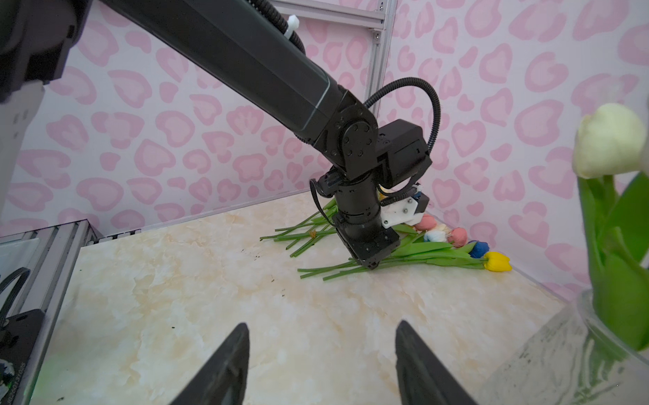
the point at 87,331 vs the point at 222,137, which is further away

The point at 222,137

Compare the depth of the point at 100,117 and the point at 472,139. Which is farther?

The point at 472,139

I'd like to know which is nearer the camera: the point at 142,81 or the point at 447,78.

The point at 142,81

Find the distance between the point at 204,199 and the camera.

Approx. 60.0 cm

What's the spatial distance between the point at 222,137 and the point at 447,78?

Approx. 53.5 cm

